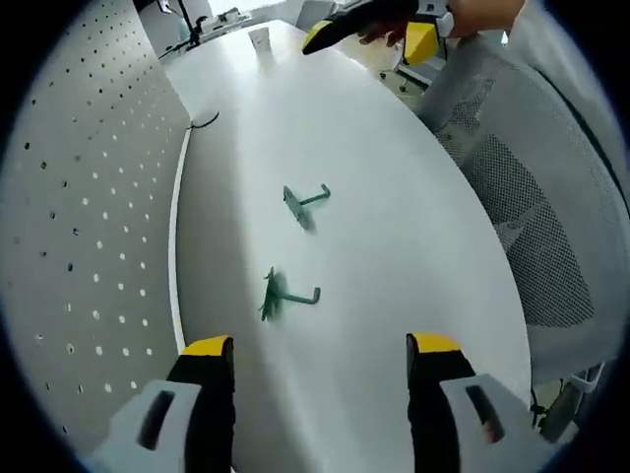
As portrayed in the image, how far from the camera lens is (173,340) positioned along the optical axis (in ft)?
0.480

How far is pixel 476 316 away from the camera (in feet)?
0.479

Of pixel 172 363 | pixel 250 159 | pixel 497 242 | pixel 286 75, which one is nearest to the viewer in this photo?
pixel 172 363

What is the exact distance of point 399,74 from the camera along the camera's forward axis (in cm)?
100.2

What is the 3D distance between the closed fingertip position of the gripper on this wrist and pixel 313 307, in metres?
0.042

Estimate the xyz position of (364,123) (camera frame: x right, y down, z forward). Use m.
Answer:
(0.062, -0.156, 0.243)

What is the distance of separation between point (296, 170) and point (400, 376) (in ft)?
0.743

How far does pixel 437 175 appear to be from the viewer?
0.670 feet

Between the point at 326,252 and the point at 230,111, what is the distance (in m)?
0.301

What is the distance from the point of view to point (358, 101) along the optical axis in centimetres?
26.5

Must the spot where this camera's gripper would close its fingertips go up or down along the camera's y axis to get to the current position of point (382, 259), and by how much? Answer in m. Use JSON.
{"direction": "up", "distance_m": 0.034}

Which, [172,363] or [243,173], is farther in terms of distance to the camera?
[243,173]

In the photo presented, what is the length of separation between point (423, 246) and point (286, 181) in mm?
153

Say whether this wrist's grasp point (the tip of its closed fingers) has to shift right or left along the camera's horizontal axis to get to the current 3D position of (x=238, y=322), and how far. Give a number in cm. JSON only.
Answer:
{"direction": "left", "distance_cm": 6.8}

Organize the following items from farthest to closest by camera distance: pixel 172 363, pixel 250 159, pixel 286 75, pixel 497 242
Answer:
1. pixel 286 75
2. pixel 250 159
3. pixel 497 242
4. pixel 172 363

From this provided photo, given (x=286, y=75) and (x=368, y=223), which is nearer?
(x=368, y=223)

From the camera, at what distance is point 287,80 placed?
1.031ft

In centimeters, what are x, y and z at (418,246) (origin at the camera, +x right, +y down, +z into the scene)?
(9.3, 0.6, 17.7)

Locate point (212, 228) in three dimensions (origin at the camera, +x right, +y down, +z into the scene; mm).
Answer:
(-114, -13, 203)

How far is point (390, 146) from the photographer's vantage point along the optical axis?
22.4cm

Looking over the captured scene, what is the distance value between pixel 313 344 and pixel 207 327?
101mm

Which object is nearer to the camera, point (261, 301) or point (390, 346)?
point (390, 346)

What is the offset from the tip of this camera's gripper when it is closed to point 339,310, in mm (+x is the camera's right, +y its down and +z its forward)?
(20, 7, 39)

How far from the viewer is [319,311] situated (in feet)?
0.539

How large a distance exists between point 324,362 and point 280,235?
120 mm

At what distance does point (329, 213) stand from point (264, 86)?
1.048 ft

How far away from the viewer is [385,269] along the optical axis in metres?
0.172
